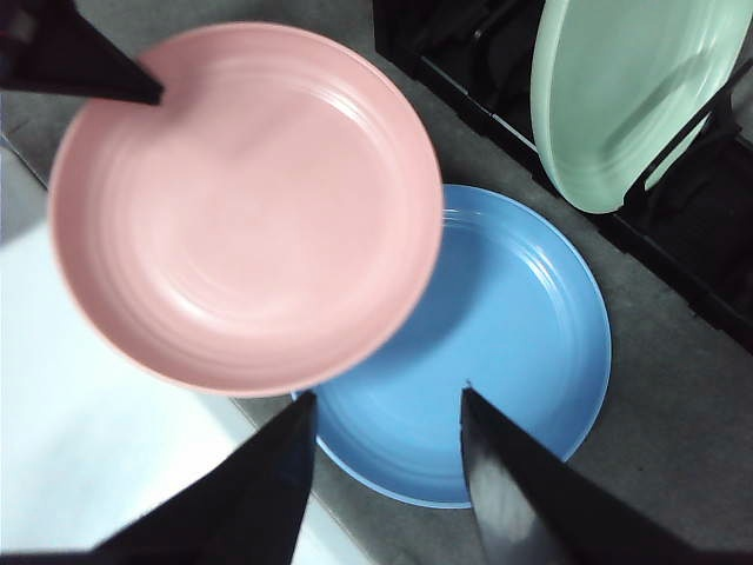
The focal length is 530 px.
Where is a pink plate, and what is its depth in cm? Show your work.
Location: (240, 206)
Edge pixels: (106, 337), (391, 84)
Size in pixels = √((391 - 106)² + (337 - 84)²) = 381 px
Actual size ≈ 18.5 cm
Depth = focal length · actual size / size in pixels = 530 · 18.5 / 381 = 25.7 cm
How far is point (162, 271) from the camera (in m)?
0.274
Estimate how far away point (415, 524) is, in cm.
31.5
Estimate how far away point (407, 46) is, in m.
0.385
